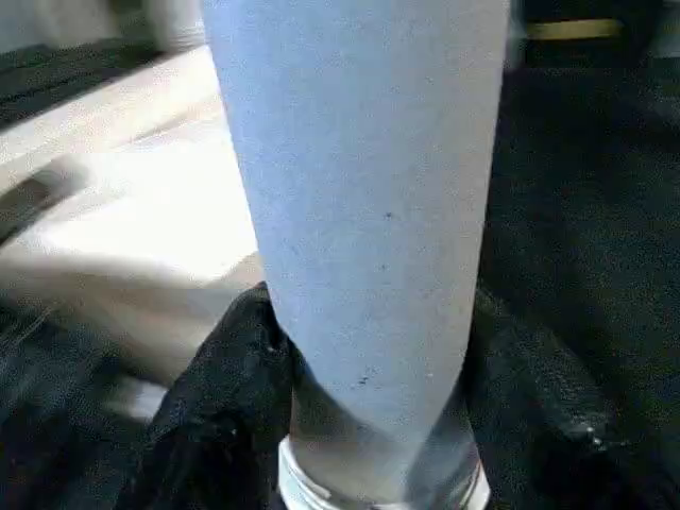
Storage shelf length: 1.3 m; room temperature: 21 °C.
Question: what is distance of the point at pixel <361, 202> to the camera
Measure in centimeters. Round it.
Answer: Roughly 6 cm.

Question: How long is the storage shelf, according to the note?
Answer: 1.3 m

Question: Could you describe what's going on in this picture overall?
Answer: A pale, smooth tubular object fills the middle of the view, with dark gripper fingers on either side of its lower end. The background is blurred, with a bright, light-coloured surface on the left and a dark area on the right.

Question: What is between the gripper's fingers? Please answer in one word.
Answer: Tube

